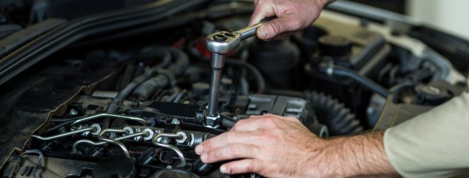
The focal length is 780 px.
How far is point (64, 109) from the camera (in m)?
1.28
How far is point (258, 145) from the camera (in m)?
1.16
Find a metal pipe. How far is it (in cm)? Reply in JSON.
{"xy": [112, 116], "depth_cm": 122.2}
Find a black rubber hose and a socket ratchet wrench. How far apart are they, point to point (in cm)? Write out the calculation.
Black rubber hose: at (328, 112), depth ~ 158.5 cm
Socket ratchet wrench: at (217, 63), depth ~ 119.7 cm
Offset in the image plane ~ 23.2 cm
Depth offset = 158.5 - 119.7 = 38.8 cm
Total distance = sqrt(offset in the image plane**2 + depth offset**2) = sqrt(23.2**2 + 38.8**2) = 45.2 cm
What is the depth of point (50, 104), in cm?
126.7
